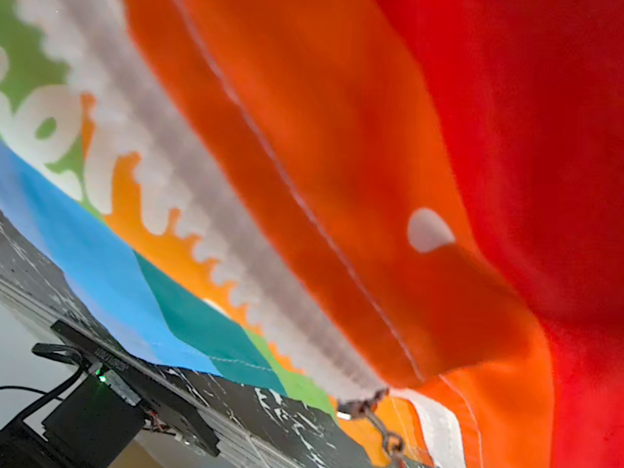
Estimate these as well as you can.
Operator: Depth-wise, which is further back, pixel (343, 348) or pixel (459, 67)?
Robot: Pixel (343, 348).
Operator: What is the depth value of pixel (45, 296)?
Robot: Roughly 50 cm.
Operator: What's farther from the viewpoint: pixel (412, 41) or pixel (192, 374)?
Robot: Pixel (192, 374).
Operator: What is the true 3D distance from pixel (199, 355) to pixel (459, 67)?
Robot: Roughly 18 cm.
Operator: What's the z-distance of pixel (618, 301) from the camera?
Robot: Roughly 7 cm.
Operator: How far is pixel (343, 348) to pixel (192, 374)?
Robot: Roughly 25 cm.
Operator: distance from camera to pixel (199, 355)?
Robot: Roughly 22 cm.
